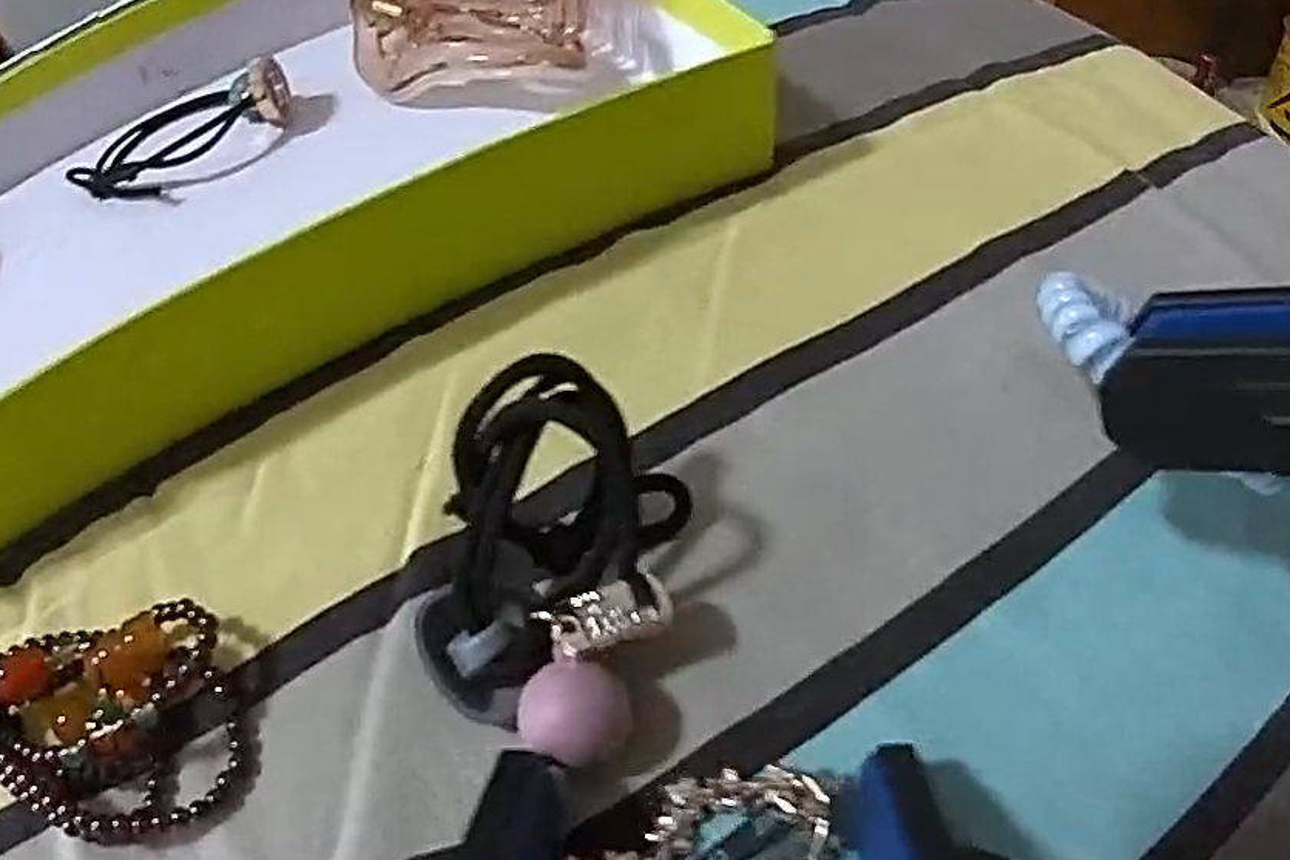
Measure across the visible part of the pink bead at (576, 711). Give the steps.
Real size ≈ 1.5 cm
Edge pixels: (524, 687), (625, 735)
Apparent size = sqrt((625 - 524)^2 + (735 - 687)^2) = 112 px
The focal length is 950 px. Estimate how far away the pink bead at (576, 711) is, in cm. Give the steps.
Distance from the camera = focal length * real size / apparent size = 950 * 1.5 / 112 = 12.7 cm
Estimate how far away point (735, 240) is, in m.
0.186
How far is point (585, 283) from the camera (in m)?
0.179
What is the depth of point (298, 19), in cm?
23.8
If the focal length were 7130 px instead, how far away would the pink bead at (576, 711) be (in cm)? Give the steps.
Distance from the camera = focal length * real size / apparent size = 7130 * 1.5 / 112 = 95.5 cm
